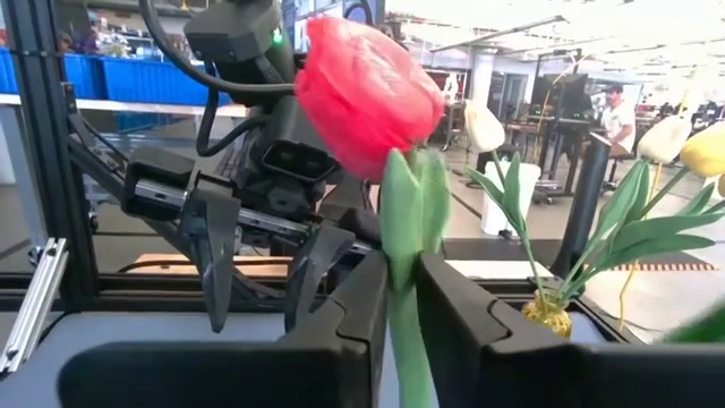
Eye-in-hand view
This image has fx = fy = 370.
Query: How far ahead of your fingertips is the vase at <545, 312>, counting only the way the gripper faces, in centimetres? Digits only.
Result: 24.1
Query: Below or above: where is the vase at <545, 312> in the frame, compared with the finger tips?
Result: below
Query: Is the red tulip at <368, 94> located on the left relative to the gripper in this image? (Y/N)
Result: Y
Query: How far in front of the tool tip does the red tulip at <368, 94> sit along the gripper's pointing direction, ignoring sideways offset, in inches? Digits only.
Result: 0.5
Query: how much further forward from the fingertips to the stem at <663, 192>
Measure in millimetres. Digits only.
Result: 192
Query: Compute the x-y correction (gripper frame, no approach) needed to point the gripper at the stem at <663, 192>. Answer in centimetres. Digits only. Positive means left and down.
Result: [-23.3, 3.9]
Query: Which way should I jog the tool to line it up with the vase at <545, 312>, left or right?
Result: right
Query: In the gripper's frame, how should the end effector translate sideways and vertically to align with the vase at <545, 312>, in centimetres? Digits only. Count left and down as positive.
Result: [-18.3, 19.4]
